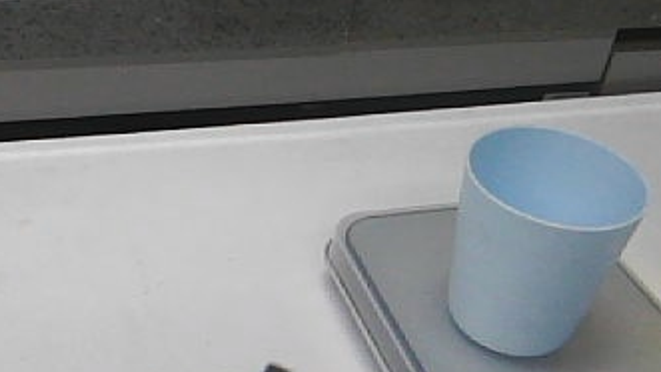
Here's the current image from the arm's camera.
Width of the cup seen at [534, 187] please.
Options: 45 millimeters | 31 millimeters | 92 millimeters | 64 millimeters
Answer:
64 millimeters
